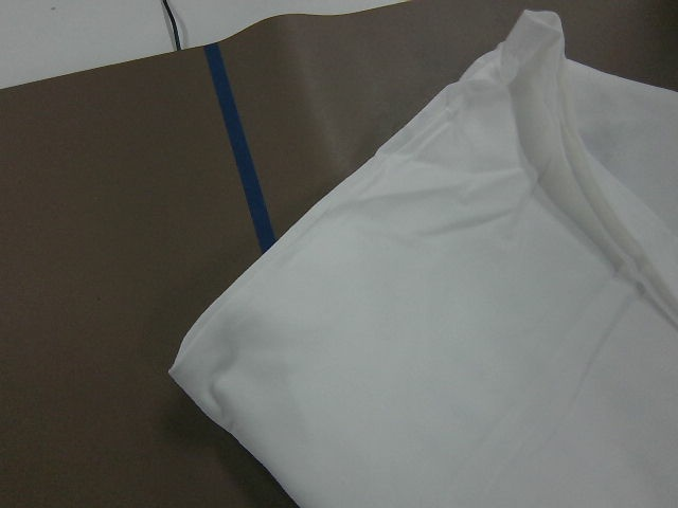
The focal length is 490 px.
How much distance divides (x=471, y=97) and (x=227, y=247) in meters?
0.176

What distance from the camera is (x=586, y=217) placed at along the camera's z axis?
12.03 inches

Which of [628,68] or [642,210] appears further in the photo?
[628,68]

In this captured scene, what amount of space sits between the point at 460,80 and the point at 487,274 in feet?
0.406

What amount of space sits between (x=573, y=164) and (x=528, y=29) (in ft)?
0.298

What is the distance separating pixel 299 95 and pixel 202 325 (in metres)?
0.169

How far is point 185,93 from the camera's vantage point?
324 mm

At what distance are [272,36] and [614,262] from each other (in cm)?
26.4

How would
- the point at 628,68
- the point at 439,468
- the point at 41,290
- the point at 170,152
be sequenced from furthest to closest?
the point at 628,68 → the point at 170,152 → the point at 41,290 → the point at 439,468

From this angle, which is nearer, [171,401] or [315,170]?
[171,401]

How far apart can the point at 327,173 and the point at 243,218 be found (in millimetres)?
60

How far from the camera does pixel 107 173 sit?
303mm

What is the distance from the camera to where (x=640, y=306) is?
28.8 cm

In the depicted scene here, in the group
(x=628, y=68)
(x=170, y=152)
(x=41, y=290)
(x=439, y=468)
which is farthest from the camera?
(x=628, y=68)

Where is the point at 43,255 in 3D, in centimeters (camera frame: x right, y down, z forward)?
(-17.1, -0.1, 28.4)

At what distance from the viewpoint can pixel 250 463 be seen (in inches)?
9.98

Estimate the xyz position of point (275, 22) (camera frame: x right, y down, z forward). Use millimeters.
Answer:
(-43, -160, 336)

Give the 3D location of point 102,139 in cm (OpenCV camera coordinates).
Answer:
(-15.0, -7.4, 31.0)

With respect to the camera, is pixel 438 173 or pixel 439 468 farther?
pixel 438 173

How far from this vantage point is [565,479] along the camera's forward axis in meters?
0.255

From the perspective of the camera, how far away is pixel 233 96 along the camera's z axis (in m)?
0.324

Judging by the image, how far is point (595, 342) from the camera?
279 millimetres

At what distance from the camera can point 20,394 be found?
0.259 metres
